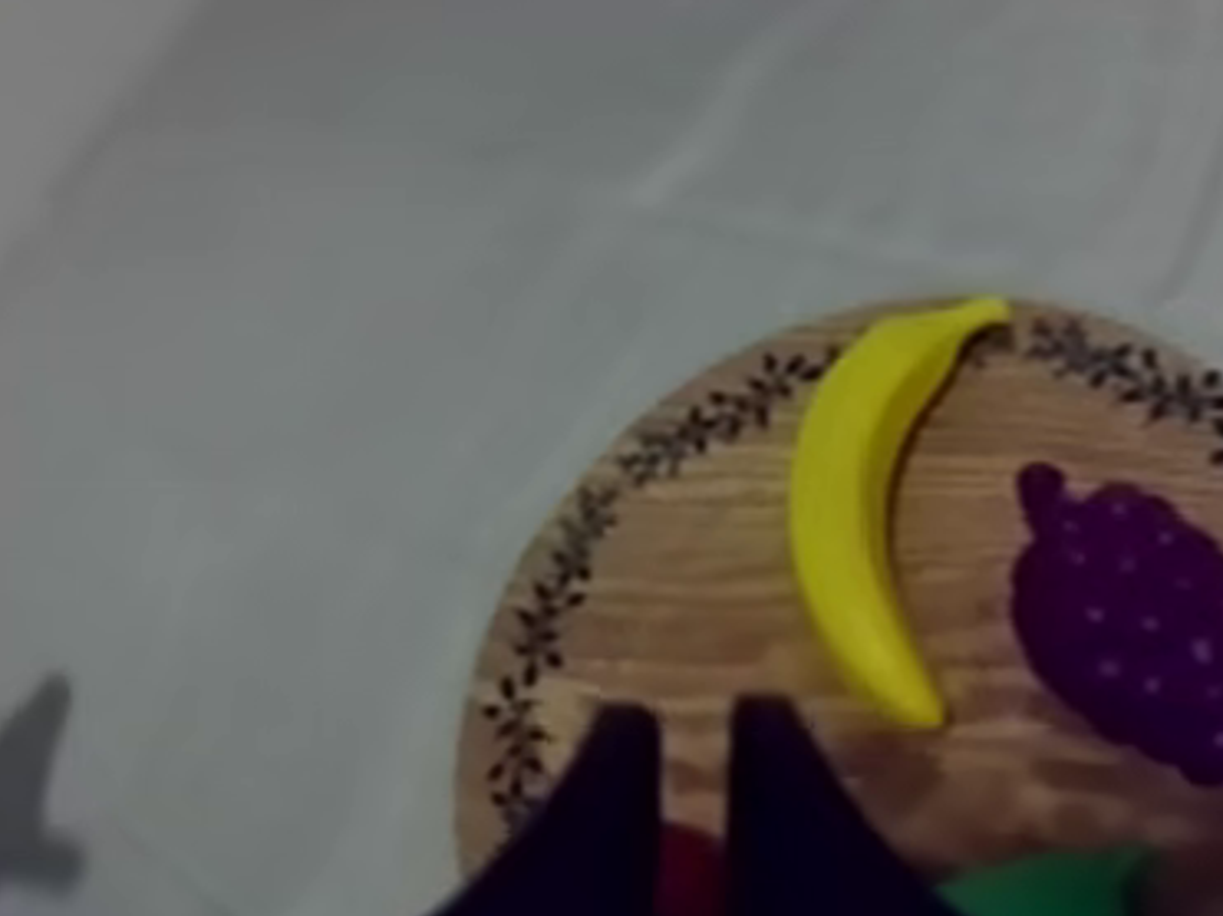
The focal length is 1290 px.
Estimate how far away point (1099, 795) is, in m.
0.363
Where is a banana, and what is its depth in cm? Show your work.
Pixel: (871, 400)
Endpoints: (852, 687), (913, 313)
Size in pixels = sqrt((913 - 852)^2 + (687 - 313)^2) = 379 px
Real size ≈ 12.7 cm
Distance from the camera = focal length * real size / size in pixels = 1290 * 12.7 / 379 = 43.2 cm
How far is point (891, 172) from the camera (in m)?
0.495
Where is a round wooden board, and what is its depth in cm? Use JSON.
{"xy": [647, 617], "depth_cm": 44.0}
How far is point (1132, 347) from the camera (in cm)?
41.3
